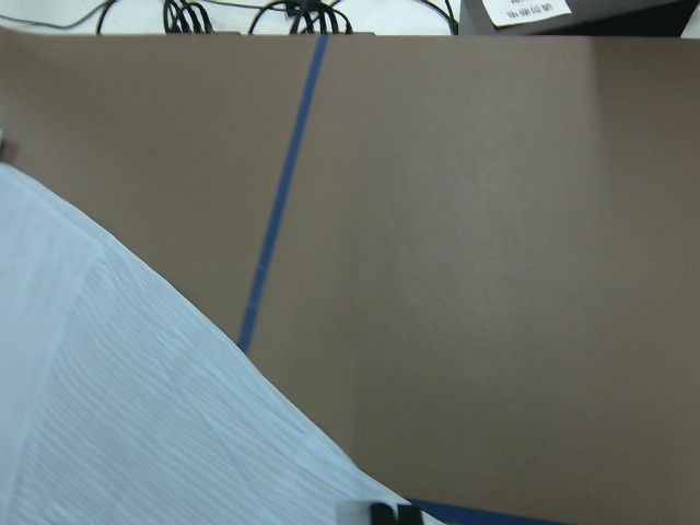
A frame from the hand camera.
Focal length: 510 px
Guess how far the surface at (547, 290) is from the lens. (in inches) 13.7 inches.
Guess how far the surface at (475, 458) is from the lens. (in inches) 12.0 inches.
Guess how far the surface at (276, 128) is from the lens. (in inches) 17.6 inches.
